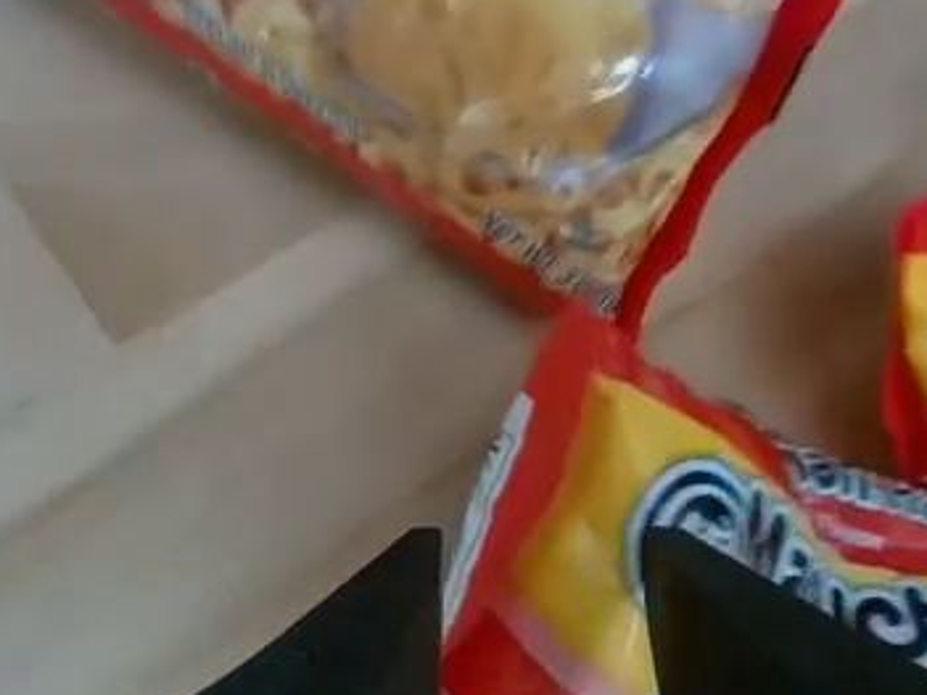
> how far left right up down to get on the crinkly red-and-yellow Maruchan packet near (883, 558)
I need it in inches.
2.3 in right; 0.6 in down.
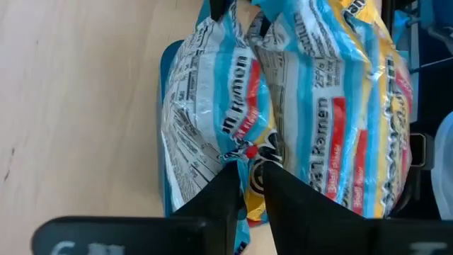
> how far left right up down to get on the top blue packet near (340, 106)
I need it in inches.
1.6 in right; 1.2 in up.
